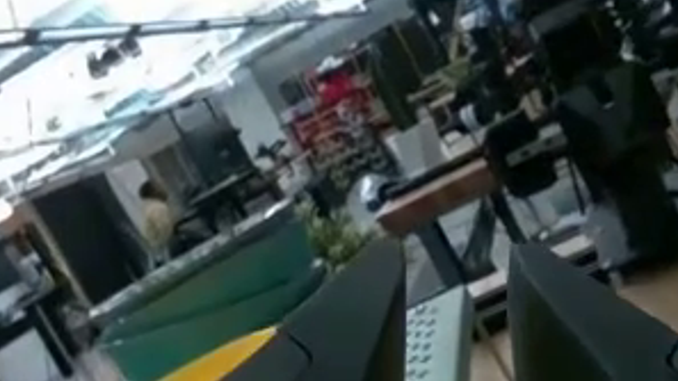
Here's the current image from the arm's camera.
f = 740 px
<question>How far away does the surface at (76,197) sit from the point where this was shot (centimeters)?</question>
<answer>473.8cm</answer>
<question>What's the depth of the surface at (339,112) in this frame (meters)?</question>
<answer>5.011m</answer>
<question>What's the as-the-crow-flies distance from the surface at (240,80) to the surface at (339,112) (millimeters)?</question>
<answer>1058mm</answer>
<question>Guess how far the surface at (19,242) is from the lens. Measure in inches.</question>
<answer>178.5in</answer>
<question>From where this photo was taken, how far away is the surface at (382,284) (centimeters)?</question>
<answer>8.9cm</answer>
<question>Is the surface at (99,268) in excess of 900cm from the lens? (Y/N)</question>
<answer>N</answer>
